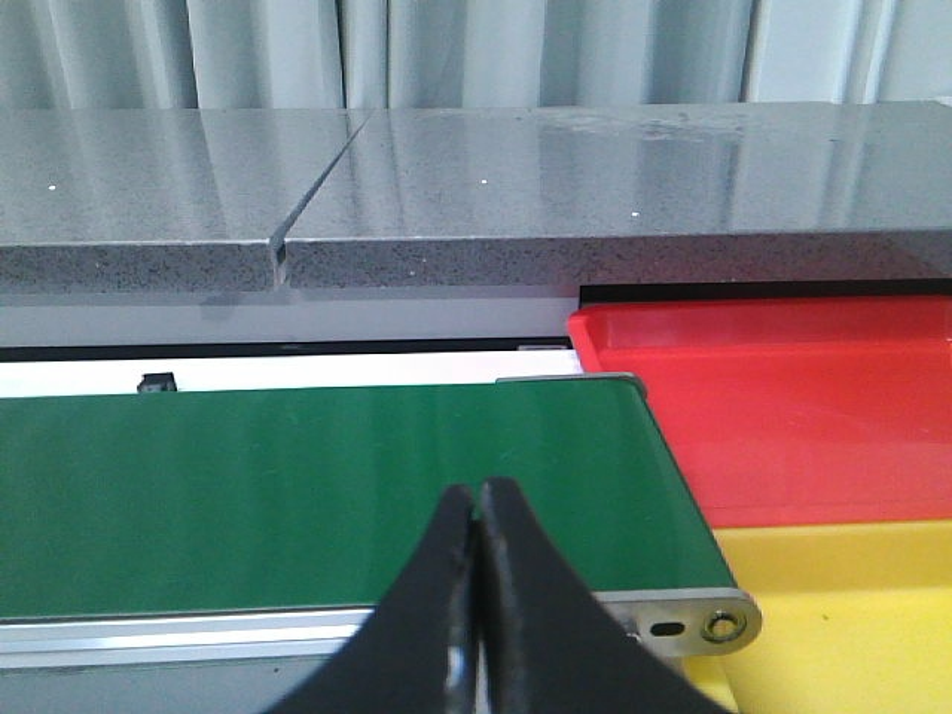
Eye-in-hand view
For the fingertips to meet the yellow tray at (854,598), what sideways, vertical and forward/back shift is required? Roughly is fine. right by 0.17 m, down by 0.16 m, forward by 0.18 m
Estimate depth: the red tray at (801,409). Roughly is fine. 0.49 m
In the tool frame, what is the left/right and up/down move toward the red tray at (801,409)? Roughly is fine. right by 0.21 m, down by 0.14 m
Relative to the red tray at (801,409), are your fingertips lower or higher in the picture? lower
